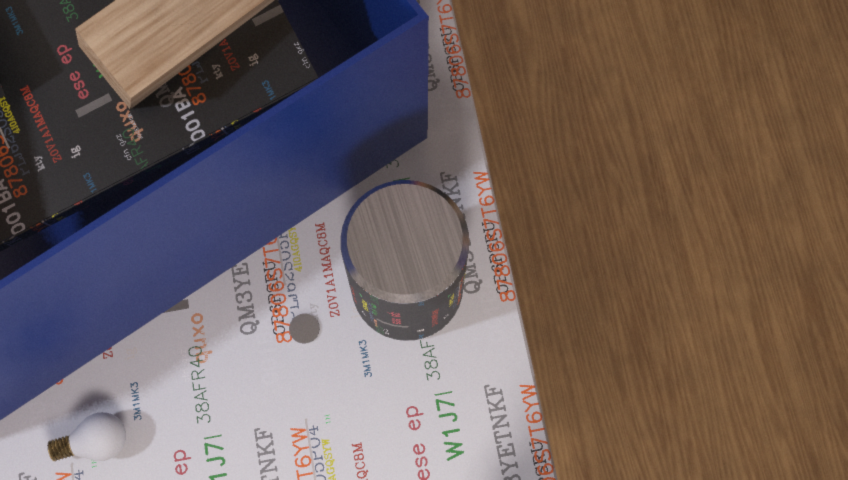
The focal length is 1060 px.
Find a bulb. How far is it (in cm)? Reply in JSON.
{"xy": [91, 439], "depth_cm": 65.0}
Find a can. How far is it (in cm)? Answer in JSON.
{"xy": [405, 258], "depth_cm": 60.1}
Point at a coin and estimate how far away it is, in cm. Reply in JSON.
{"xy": [304, 328], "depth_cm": 69.9}
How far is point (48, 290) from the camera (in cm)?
56.9
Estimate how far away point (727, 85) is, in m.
1.591
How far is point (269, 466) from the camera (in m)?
0.675
